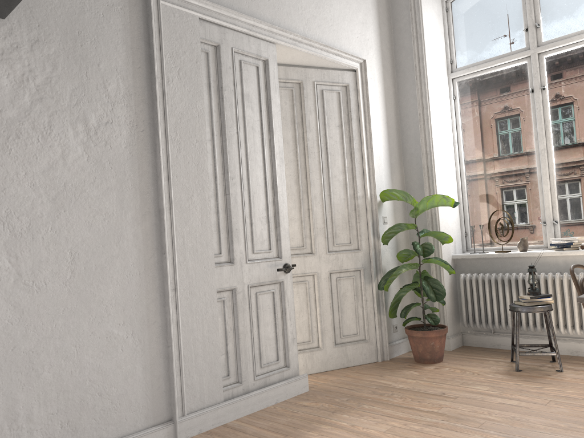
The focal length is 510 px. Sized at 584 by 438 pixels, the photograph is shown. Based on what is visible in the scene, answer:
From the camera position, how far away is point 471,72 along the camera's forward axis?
5.33 meters

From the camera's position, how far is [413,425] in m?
3.14

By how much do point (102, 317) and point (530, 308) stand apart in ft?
10.8

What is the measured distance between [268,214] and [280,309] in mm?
753

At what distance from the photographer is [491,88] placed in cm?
524

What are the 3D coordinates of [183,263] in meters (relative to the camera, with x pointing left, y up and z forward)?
(0.71, -0.26, 3.31)

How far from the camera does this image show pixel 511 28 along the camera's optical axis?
509 cm

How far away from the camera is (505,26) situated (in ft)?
16.8

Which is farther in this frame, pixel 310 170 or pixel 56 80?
pixel 310 170

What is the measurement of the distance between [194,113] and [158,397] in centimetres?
186

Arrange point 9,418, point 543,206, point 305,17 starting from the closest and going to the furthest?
point 9,418 < point 305,17 < point 543,206

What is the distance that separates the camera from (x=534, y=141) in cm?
496

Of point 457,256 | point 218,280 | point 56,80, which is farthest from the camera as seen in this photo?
point 457,256

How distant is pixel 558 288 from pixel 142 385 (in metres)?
3.56

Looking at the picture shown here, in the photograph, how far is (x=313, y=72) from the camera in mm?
4730

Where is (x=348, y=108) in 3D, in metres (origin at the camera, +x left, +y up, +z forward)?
(-0.54, 1.11, 4.87)

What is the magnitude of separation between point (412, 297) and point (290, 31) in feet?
9.58

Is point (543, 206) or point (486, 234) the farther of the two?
point (486, 234)

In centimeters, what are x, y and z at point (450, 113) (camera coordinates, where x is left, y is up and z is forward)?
(-172, 119, 549)

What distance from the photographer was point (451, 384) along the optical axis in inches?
155

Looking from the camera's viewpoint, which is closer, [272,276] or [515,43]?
[272,276]

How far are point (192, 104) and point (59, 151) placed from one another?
998mm

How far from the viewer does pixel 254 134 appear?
392 cm
